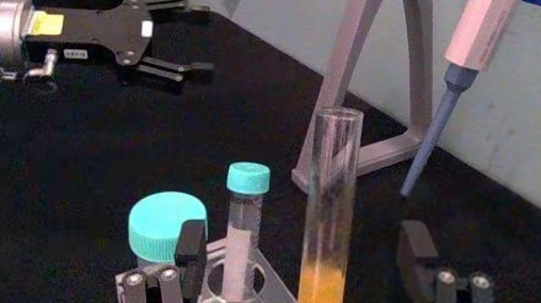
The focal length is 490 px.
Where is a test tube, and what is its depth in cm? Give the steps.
Position in the image: (247, 179)
Endpoints: (236, 301), (250, 162)
Size in pixels = √((250 - 236)² + (301 - 162)²) = 140 px
Real size ≈ 7.4 cm
Depth = focal length · real size / size in pixels = 490 · 7.4 / 140 = 25.9 cm
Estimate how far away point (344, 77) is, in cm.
40.2
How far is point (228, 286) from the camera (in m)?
0.253
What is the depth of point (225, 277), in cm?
25.4
